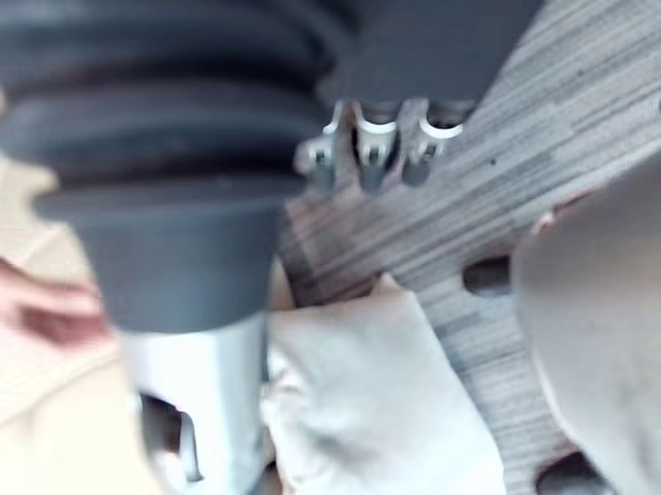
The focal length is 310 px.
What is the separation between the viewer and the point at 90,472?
370 millimetres

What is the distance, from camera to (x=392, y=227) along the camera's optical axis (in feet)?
2.044

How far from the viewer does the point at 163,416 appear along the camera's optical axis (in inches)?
2.73

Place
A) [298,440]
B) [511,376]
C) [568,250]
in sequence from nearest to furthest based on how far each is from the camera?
1. [568,250]
2. [298,440]
3. [511,376]

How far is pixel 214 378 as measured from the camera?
6.9 centimetres

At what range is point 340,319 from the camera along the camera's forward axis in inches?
16.02

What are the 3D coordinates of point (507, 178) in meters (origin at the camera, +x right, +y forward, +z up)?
(0.326, 0.544, 0.140)

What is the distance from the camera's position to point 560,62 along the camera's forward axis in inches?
20.54

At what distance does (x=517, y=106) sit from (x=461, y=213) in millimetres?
208

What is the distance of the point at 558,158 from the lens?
51.4 cm

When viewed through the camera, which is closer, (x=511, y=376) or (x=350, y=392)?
(x=350, y=392)

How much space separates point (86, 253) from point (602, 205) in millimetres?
211

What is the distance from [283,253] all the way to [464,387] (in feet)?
1.495

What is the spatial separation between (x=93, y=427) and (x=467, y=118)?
0.493m

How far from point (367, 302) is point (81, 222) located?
44.0cm

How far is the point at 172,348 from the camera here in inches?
2.58

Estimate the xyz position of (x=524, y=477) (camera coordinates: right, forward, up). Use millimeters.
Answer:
(327, 493, -356)

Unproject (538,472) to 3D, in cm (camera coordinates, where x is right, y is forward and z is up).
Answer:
(34.6, 48.7, -34.3)

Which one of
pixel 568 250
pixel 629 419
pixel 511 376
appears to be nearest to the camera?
pixel 629 419

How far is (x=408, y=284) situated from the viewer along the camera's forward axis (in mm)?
601

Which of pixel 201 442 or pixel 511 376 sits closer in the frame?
pixel 201 442

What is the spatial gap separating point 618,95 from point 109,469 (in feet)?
2.917

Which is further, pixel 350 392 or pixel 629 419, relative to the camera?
pixel 350 392
